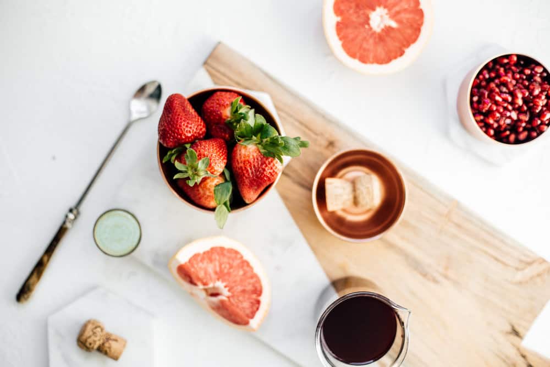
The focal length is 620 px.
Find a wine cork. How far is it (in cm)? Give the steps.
Pixel: (100, 340)
Endpoints: (80, 330), (123, 351)
Span in pixels = sqrt((123 - 80)^2 + (351 - 330)^2) = 48 px
Actual span: about 4.8 cm
Depth = focal length * actual span / span in pixels = 620 * 4.8 / 48 = 62.0 cm
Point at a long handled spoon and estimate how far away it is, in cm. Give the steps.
Pixel: (137, 112)
Endpoints: (18, 300), (155, 81)
Span in pixels = sqrt((155 - 18)^2 + (300 - 81)^2) = 258 px
Actual span: about 27.1 cm
Depth = focal length * actual span / span in pixels = 620 * 27.1 / 258 = 65.1 cm
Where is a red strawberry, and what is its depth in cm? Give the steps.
Pixel: (253, 170)
Endpoints: (246, 145), (259, 195)
Span in pixels = sqrt((259 - 246)^2 + (195 - 145)^2) = 52 px
Actual span: about 4.4 cm
Depth = focal length * actual span / span in pixels = 620 * 4.4 / 52 = 52.5 cm
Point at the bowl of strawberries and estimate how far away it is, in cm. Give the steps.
Pixel: (221, 149)
Endpoints: (159, 131), (282, 168)
Span in pixels = sqrt((282 - 159)^2 + (168 - 131)^2) = 128 px
Actual span: about 11.2 cm
Depth = focal length * actual span / span in pixels = 620 * 11.2 / 128 = 54.2 cm
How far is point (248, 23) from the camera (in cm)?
66.2
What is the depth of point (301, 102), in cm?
63.5
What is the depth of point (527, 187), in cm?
65.8
